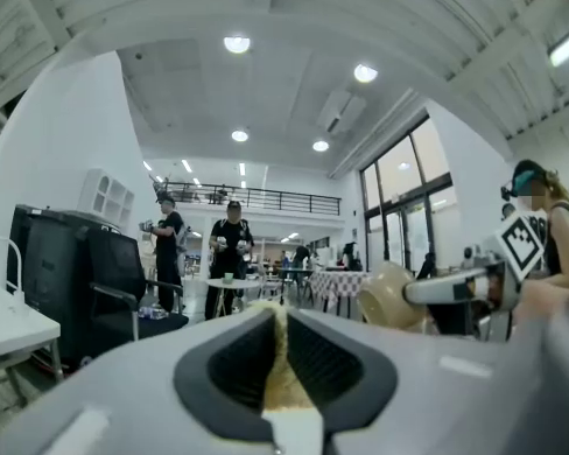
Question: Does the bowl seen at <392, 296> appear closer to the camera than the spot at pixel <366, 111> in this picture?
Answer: Yep.

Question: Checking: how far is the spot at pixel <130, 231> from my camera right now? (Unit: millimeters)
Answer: 2483 mm.

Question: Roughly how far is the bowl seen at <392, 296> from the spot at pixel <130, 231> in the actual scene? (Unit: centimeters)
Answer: 366.4 cm.

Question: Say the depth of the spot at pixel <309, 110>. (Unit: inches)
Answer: 193.2 in.

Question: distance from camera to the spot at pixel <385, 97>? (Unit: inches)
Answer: 152.6 in.

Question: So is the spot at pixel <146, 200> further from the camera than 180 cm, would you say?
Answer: Yep.

